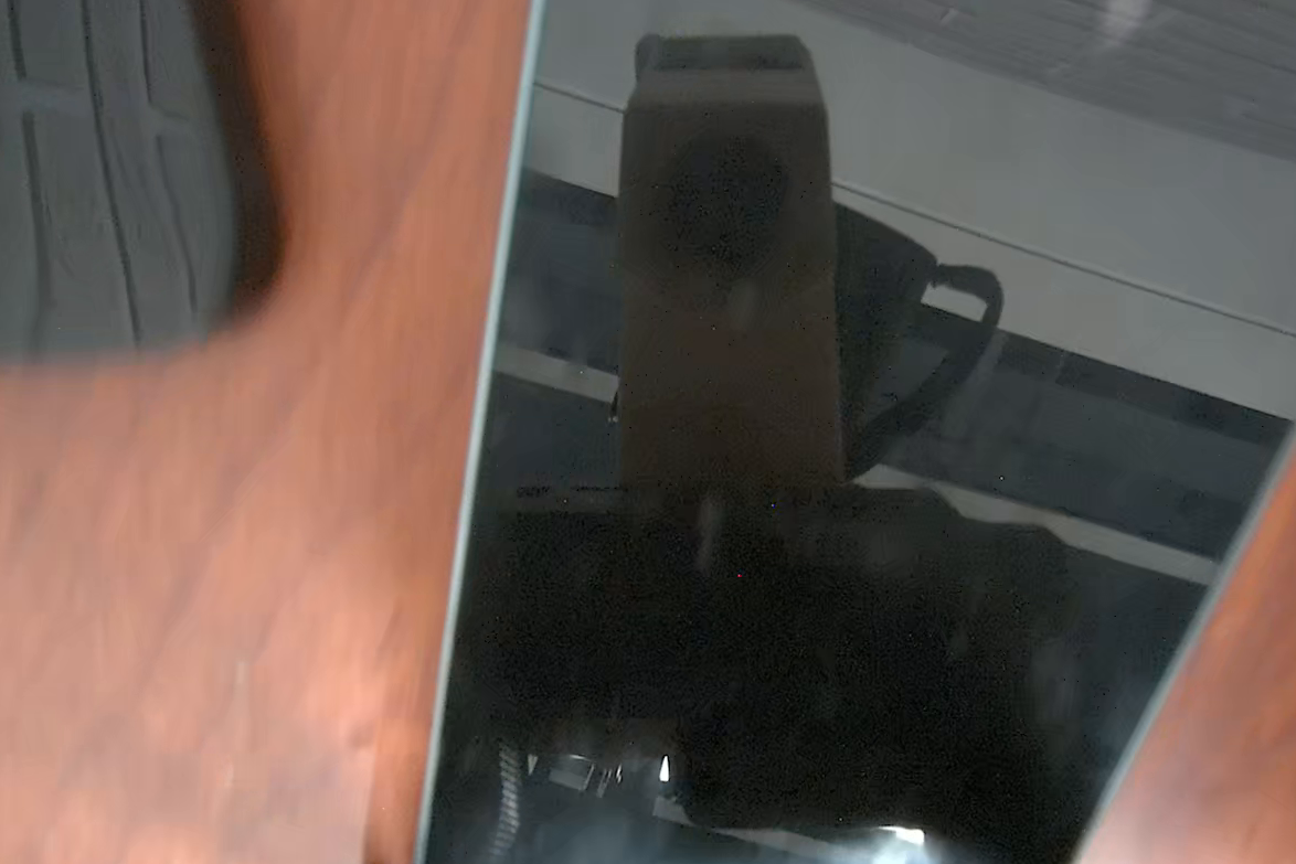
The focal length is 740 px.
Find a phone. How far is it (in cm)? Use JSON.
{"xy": [983, 134], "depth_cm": 6.2}
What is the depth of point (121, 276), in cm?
6.8
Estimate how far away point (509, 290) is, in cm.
6.5
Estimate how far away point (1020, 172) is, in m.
0.063
